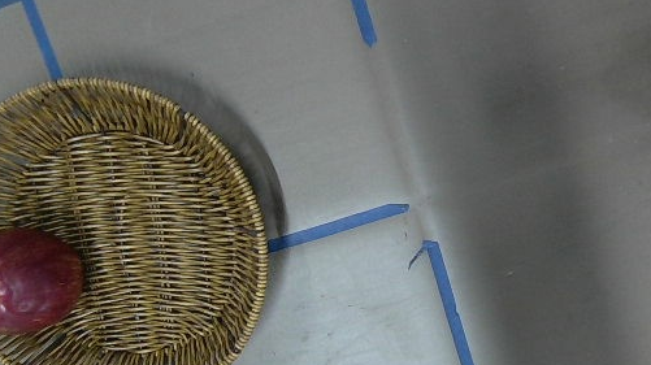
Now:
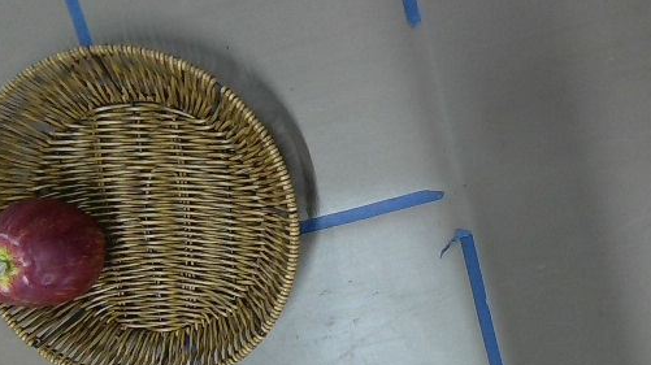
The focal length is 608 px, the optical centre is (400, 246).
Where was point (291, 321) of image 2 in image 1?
[267, 337]
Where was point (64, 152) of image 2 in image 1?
[40, 183]
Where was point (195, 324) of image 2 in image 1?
[174, 344]
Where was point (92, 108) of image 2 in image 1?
[65, 139]
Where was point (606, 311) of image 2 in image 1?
[574, 314]
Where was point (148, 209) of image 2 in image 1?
[123, 234]
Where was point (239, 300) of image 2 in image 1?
[215, 319]
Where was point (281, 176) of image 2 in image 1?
[247, 196]
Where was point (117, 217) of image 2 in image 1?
[94, 243]
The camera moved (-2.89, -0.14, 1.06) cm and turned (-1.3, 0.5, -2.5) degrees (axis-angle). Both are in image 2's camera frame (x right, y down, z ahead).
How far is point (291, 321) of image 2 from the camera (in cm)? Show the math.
In image 1: (267, 337)
Lens distortion: small
With the camera's turn undone = (267, 337) rotated by (1.3, -0.5, 2.5) degrees = (258, 317)
Parallax in x = 258 - 291 = -33 px
Pixels from centre = 258 - 400 = -142 px
Depth = (focal length * move right - pixels from centre * move ahead) / parallax = (608 * (-2.89) - (-142) * 1.06) / (-33) = (-1757.12 - (-150.52)) / (-33) = -1606.6 / (-33) = 48.7 cm
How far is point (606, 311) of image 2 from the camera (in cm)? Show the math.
In image 1: (574, 314)
Lens distortion: small
With the camera's turn undone = (574, 314) rotated by (1.3, -0.5, 2.5) degrees = (565, 307)
Parallax in x = 565 - 606 = -41 px
Pixels from centre = 565 - 400 = 165 px
Depth = (focal length * move right - pixels from centre * move ahead) / parallax = (608 * (-2.89) - 165 * 1.06) / (-41) = (-1757.12 - 174.9) / (-41) = -1932.02 / (-41) = 47.1 cm
